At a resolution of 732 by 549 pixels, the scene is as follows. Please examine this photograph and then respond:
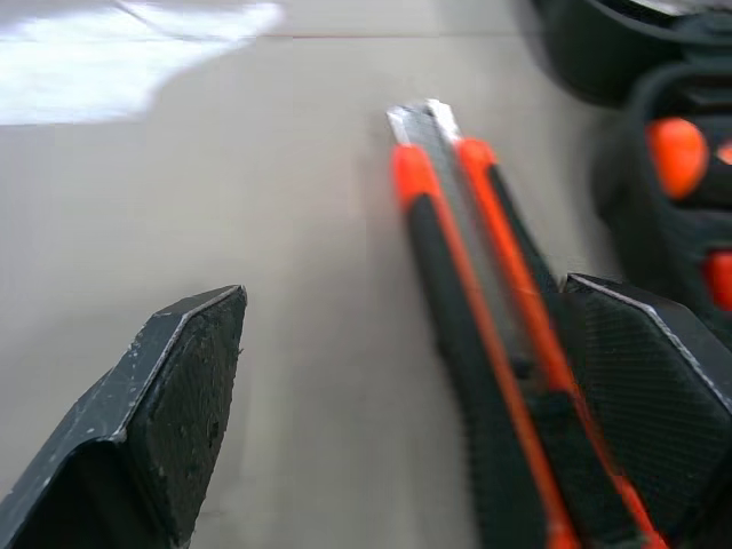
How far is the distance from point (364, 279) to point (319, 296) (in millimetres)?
13

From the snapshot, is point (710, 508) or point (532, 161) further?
point (532, 161)

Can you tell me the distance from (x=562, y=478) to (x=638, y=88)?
114mm

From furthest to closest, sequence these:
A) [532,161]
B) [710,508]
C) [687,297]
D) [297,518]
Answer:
[532,161]
[687,297]
[297,518]
[710,508]

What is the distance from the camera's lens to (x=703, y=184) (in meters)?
0.12

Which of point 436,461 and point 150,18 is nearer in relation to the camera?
point 436,461

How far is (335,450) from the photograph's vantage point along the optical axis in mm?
97

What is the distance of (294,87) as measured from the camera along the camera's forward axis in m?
0.15

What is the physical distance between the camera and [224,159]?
133mm

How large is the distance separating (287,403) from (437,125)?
9.8 cm

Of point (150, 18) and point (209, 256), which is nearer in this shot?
point (209, 256)

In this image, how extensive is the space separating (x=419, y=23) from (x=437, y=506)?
164mm

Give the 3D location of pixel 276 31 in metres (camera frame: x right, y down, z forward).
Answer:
(-0.032, -0.088, 0.161)

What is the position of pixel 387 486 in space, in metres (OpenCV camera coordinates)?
(0.004, 0.045, 0.095)

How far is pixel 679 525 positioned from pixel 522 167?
0.343 feet

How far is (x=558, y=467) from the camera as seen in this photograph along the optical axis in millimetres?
96

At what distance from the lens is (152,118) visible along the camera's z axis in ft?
0.45

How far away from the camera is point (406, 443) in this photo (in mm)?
100

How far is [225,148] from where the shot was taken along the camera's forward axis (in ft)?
0.44

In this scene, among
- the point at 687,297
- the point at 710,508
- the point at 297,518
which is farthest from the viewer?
the point at 687,297

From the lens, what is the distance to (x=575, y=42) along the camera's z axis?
0.511 ft

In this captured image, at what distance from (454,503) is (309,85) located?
130 millimetres

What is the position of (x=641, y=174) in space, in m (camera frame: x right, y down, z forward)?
(0.073, -0.027, 0.120)
